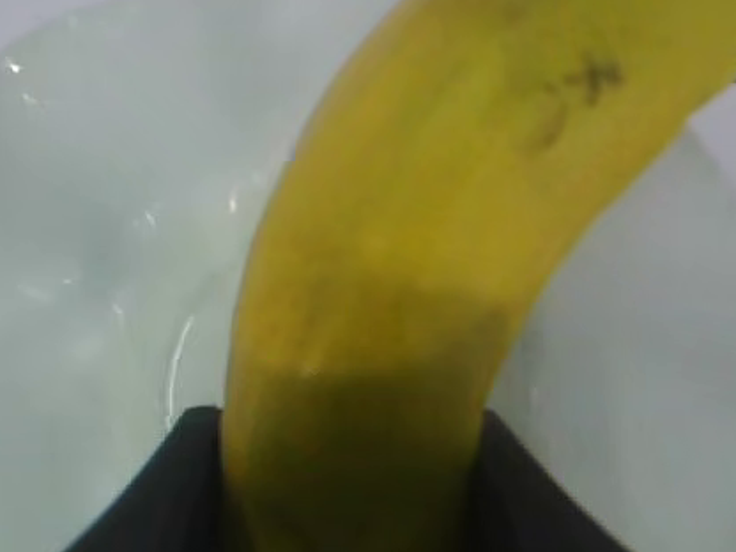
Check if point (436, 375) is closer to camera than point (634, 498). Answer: yes
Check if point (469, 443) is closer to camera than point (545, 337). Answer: yes
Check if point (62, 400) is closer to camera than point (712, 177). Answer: yes
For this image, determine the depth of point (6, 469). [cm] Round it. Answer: Approximately 23 centimeters.
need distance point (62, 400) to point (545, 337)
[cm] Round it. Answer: Around 13 centimeters, point to point.
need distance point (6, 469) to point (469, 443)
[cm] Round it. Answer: Just about 16 centimeters.
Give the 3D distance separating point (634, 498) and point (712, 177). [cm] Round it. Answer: It's about 10 centimeters.
